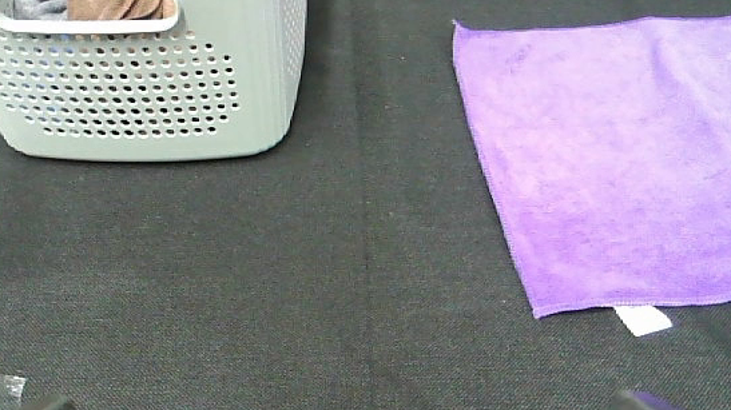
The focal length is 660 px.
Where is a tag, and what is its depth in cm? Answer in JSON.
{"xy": [646, 321], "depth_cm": 37.5}
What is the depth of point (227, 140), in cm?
44.2
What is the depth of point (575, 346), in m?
0.363
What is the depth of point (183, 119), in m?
0.425
